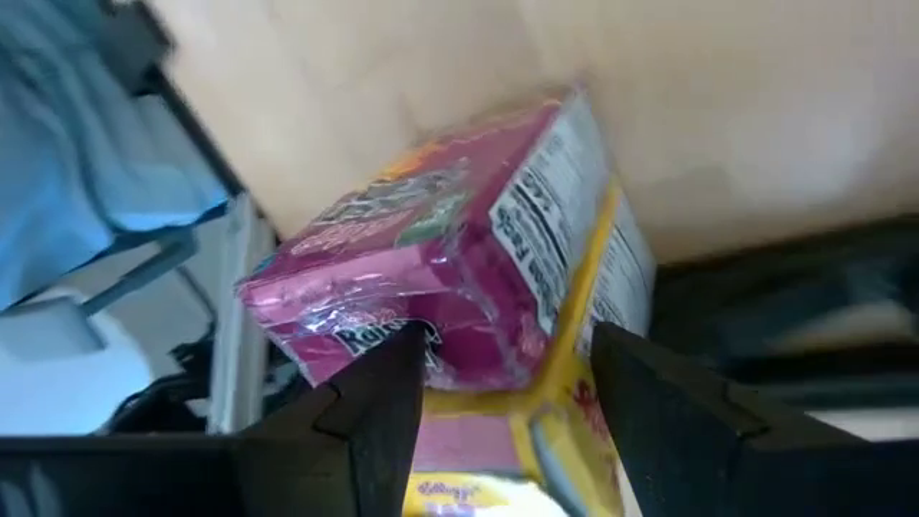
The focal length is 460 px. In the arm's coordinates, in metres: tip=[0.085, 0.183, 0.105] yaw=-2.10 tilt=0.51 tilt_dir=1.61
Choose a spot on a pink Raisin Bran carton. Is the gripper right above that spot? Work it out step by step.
Pink Raisin Bran carton: pixel (445, 249)
Going straight down, the gripper lands at: (505, 338)
Offset right in the image ≈ -0.012 m
Offset up in the image ≈ 0.026 m
Image right, in the arm's axes = (cos(yaw), sin(yaw)) = (cos(-2.10), sin(-2.10)) = (-0.505, -0.863)
Image up, in the arm's axes = (-sin(yaw), cos(yaw)) = (0.863, -0.505)
Move = offset right × image right + offset up × image up = -0.012 × (-0.505, -0.863) + 0.026 × (0.863, -0.505) = (0.028, -0.003) m
Target = tip + move = (0.085, 0.183) + (0.028, -0.003) = (0.113, 0.180) m
Length of the move = √(0.028² + (-0.003)²) = 0.028 m
Lined up (within 0.02 m)? 0.028 ≥ 0.02, so no
